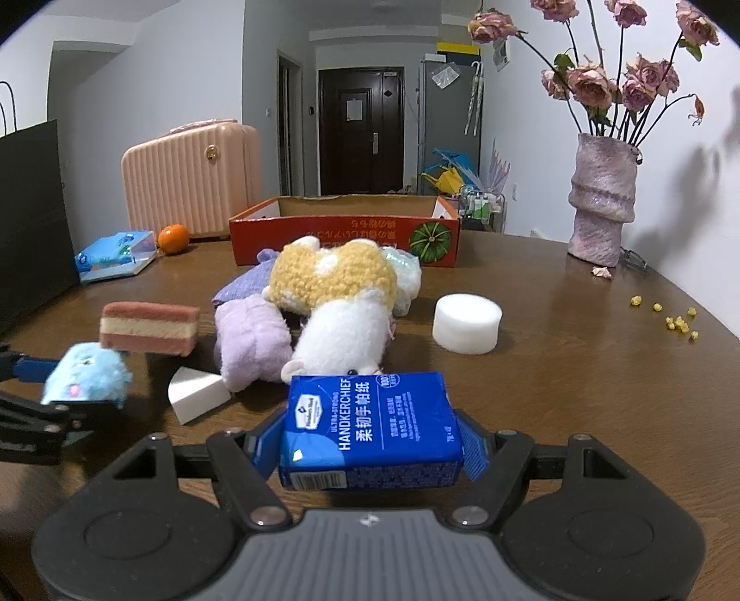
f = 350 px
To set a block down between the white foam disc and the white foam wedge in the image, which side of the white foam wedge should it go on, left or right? Right.
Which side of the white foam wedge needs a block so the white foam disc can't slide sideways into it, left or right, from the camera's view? Right.
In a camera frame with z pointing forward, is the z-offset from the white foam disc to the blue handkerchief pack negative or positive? Negative.
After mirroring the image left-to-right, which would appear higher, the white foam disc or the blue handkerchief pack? The white foam disc.
